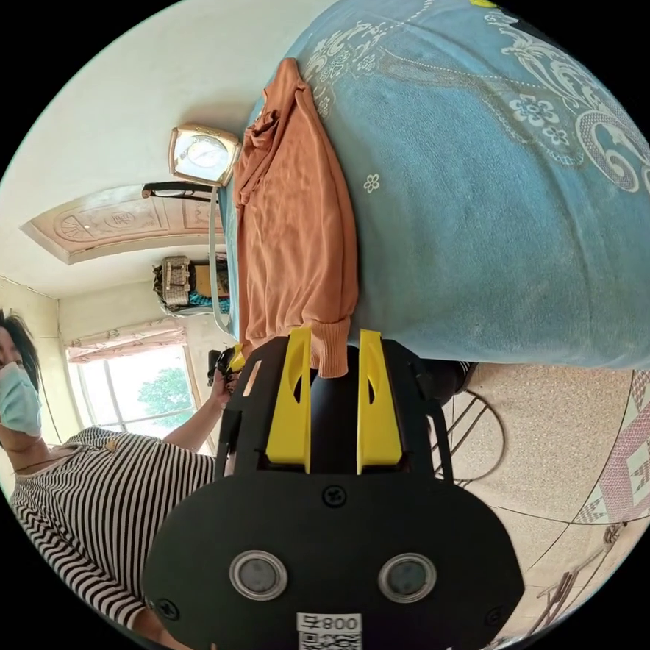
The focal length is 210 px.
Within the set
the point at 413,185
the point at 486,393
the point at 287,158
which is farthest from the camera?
the point at 486,393

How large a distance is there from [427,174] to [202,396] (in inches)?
163.01

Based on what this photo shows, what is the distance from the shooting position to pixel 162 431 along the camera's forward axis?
2.941 m

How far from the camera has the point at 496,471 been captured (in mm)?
551

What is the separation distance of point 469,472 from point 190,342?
3955 millimetres

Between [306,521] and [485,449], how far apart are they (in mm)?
1038

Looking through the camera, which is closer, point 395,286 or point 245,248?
point 395,286

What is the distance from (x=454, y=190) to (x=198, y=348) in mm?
3936

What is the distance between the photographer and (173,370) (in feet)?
10.207

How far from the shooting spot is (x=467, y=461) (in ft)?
2.281

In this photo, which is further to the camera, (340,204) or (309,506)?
(340,204)

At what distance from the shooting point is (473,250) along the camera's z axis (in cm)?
13.3

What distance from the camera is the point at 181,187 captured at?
3.758 feet

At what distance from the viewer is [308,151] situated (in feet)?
1.092

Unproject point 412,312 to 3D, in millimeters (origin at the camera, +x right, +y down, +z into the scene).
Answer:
(87, -14, 194)

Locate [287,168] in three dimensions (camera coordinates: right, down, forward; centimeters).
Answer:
(-9.6, -38.2, 42.1)

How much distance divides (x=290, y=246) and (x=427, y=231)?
30.7cm

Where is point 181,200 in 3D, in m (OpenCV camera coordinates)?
(-1.299, -1.129, 1.413)

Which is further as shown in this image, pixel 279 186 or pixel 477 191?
pixel 279 186

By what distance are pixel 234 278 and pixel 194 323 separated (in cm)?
285.1

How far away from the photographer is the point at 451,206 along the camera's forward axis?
0.470 feet

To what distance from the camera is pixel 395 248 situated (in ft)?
0.668

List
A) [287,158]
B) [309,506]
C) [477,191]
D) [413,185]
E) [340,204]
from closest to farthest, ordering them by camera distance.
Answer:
[309,506] → [477,191] → [413,185] → [340,204] → [287,158]
